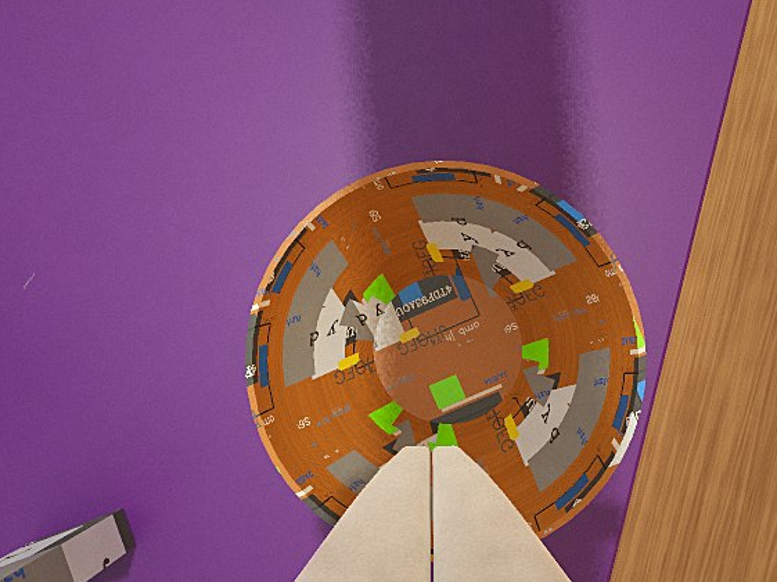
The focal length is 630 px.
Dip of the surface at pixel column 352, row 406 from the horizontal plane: 52°
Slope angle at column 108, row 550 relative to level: 90°
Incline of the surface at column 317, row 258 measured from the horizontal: 61°
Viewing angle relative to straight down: 8°
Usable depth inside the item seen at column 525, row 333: 5 cm
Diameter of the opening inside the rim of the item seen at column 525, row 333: 13 cm
